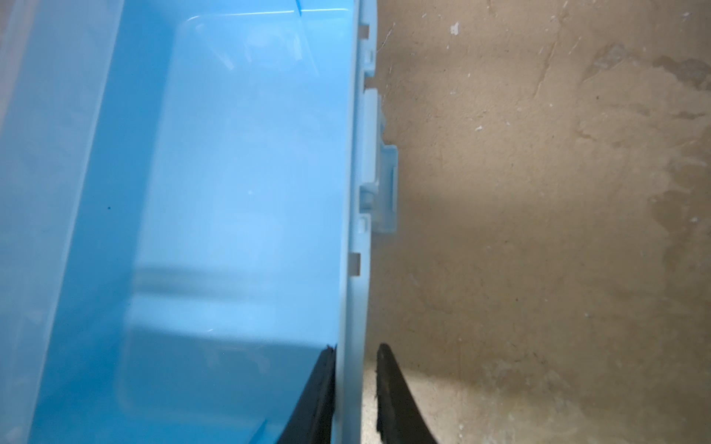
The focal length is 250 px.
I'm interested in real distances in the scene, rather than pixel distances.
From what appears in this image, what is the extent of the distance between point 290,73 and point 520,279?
0.18 m

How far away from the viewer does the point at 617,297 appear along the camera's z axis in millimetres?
123

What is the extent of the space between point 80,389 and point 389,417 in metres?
0.16

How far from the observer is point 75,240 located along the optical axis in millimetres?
126

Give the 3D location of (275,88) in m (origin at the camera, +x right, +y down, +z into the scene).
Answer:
(-0.050, -0.080, 0.160)

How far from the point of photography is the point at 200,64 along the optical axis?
16.6 centimetres

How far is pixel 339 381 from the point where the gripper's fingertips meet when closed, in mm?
21

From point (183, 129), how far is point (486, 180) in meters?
0.19

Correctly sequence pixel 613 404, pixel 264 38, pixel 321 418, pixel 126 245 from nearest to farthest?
pixel 321 418, pixel 613 404, pixel 126 245, pixel 264 38

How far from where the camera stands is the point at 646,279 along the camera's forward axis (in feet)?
0.40

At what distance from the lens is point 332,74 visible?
0.519 feet

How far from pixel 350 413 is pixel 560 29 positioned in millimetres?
219

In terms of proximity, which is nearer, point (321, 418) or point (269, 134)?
point (321, 418)

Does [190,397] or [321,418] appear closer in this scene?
[321,418]

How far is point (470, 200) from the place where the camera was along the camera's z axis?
144 mm

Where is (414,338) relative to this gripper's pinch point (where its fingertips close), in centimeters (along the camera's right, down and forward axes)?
(3.3, 1.0, 4.2)

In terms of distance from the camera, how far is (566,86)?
0.14 m

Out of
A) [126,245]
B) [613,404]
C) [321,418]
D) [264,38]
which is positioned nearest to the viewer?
[321,418]

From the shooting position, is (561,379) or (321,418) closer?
(321,418)

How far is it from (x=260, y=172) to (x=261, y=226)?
3.2cm

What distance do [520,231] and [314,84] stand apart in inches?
5.76

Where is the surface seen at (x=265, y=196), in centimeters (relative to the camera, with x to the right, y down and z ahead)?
(-5.3, -1.4, 15.1)

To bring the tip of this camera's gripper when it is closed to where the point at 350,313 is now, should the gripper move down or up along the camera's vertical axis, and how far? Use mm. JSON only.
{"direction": "up", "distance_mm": 24}

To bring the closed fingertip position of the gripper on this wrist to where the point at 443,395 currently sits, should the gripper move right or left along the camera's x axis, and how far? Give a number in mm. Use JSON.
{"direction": "right", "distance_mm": 47}

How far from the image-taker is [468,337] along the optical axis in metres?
0.13

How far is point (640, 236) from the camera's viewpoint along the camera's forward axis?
0.13 meters

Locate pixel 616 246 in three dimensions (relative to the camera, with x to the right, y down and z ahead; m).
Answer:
(0.134, 0.012, 0.127)
